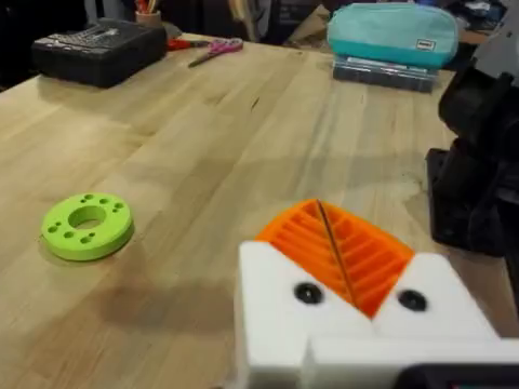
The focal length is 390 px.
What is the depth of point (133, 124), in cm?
60.9
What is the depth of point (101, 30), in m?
0.80
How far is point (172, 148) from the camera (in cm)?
55.5
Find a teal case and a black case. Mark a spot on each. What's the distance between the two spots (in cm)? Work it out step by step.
Teal case: at (401, 32), depth: about 72.6 cm
Black case: at (93, 57), depth: about 68.7 cm
Difference across the image: about 55.8 cm
Depth difference = 72.6 - 68.7 = 3.9 cm
Straight-line distance = sqrt(difference across the image^2 + depth difference^2) = sqrt(55.8^2 + 3.9^2) = 55.9 cm
